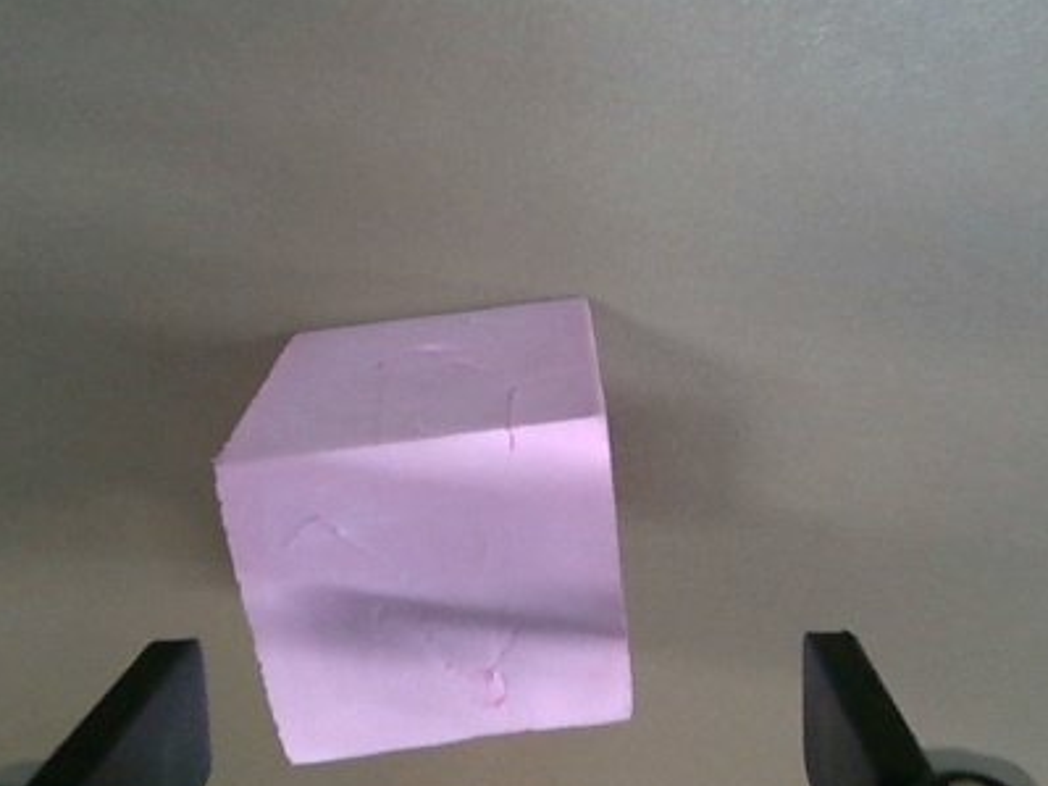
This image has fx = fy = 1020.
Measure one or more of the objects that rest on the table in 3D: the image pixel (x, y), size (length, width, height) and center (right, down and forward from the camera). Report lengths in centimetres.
- pink cube: [418, 513]; [6.2, 6.0, 6.1]; [-1.5, 2.0, 20.1] cm

